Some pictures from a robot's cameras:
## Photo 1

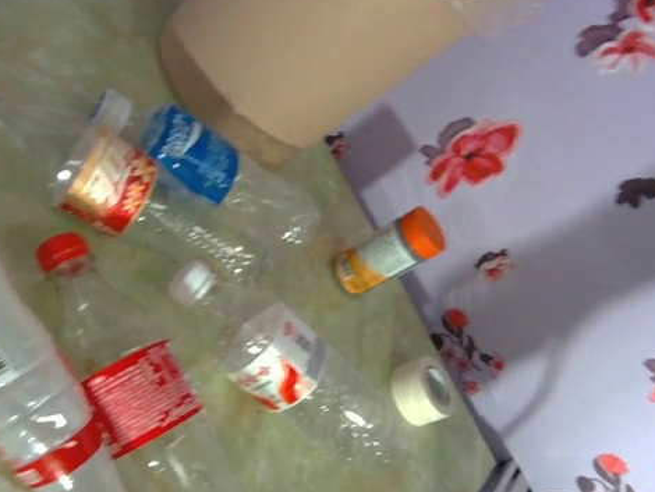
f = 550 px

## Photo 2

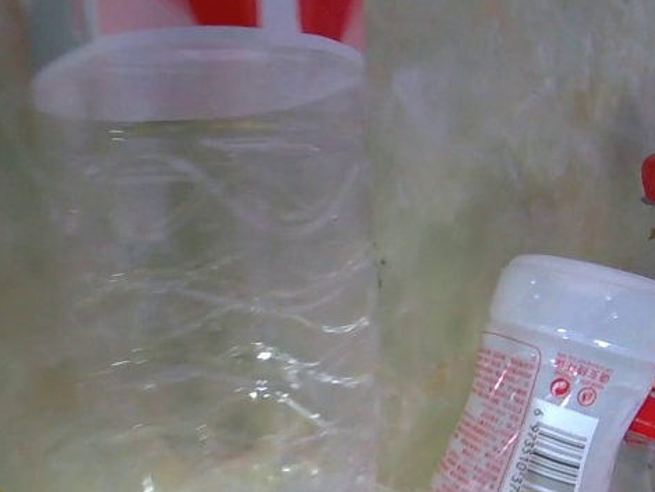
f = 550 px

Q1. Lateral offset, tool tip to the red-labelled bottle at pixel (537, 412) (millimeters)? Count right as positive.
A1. +88

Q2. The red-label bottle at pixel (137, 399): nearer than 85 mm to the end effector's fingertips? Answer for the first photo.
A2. nope

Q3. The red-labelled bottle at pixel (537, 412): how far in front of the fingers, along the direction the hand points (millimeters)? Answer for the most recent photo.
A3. 67

